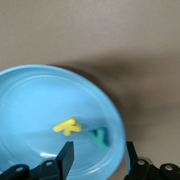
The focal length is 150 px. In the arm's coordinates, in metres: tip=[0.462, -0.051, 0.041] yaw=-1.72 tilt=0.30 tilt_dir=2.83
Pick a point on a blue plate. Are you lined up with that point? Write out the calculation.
Blue plate: pixel (24, 95)
Spot straight below the gripper: (102, 127)
Gap right in the picture ≈ -0.103 m
Gap up in the picture ≈ 0.044 m
Picture right, in the arm's axes = (cos(yaw), sin(yaw)) = (cos(-1.72), sin(-1.72)) = (-0.149, -0.989)
Picture up, in the arm's axes = (-sin(yaw), cos(yaw)) = (0.989, -0.149)
Move = gap right * picture right + gap up * picture up = -0.103 * (-0.149, -0.989) + 0.044 * (0.989, -0.149) = (0.059, 0.095) m
Target = tip + move = (0.462, -0.051) + (0.059, 0.095) = (0.521, 0.044) m
Distance to move = sqrt(0.059^2 + 0.095^2) = 0.112 m
Lined up (within 0.02 m)? 0.112 >= 0.02, so no
